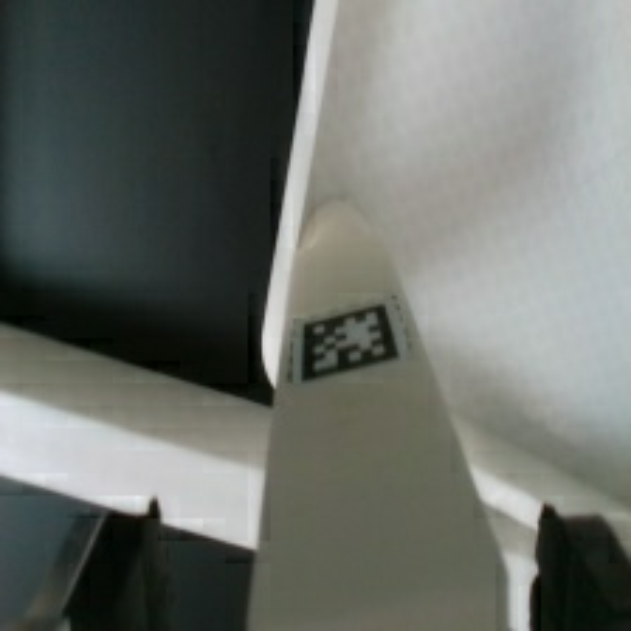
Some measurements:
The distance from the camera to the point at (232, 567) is 21.4cm.
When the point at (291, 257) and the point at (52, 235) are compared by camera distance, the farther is the point at (52, 235).
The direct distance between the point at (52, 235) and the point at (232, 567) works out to 11.4cm.
